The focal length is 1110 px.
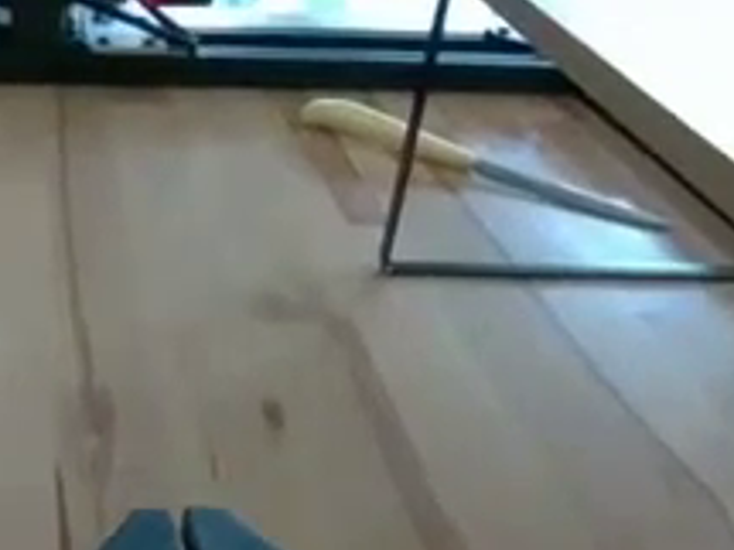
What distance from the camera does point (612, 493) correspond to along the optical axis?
419 millimetres

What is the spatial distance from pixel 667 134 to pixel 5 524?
0.224 meters

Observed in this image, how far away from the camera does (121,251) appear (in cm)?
52.2

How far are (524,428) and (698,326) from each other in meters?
0.133

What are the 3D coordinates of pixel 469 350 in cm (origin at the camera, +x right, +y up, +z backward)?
(4.0, -3.2, -49.1)

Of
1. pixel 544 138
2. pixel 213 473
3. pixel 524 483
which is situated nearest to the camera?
pixel 213 473

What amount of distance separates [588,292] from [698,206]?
13.9cm

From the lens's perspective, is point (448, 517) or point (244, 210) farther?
point (244, 210)

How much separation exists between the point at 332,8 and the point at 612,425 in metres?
0.487

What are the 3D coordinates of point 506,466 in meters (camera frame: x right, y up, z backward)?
(0.048, -0.070, -0.422)

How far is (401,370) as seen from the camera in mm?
468

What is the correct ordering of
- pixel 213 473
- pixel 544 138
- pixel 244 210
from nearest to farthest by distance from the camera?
pixel 213 473 < pixel 244 210 < pixel 544 138

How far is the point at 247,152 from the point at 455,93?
19.1cm

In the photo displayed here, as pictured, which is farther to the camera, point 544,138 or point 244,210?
point 544,138

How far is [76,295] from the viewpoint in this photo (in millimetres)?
479

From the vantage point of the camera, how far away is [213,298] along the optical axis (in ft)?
1.625

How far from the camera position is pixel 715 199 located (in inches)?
11.91

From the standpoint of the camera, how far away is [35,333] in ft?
1.461

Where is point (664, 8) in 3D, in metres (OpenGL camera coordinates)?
(0.096, 0.089, -0.425)

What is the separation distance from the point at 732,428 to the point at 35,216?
12.58 inches

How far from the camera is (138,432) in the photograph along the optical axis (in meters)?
0.398

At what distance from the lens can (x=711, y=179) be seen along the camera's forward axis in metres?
0.305
